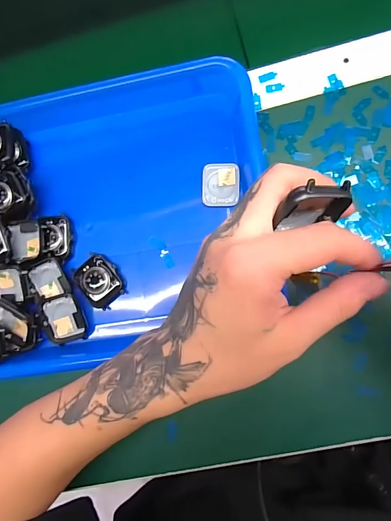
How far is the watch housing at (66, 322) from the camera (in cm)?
29.6
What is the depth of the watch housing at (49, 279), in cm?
30.2
